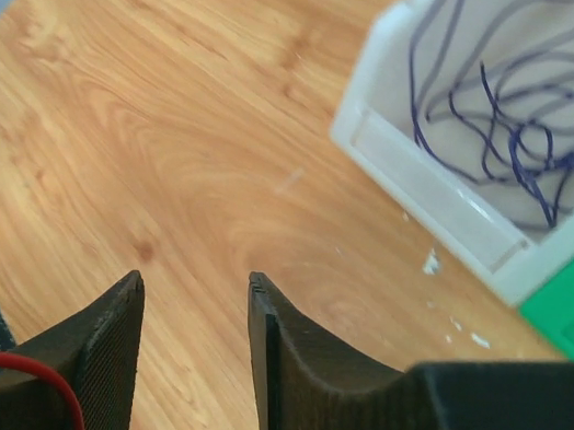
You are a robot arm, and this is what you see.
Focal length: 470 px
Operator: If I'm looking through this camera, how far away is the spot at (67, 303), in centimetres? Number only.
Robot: 30.7
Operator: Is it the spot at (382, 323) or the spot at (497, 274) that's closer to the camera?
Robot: spot at (497, 274)
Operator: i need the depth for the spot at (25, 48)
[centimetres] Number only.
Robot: 42.1
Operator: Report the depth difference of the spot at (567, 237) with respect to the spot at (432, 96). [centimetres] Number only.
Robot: -7.9
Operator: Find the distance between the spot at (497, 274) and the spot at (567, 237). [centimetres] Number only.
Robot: 3.3
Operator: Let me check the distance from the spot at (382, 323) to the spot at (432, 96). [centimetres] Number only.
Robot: 12.2
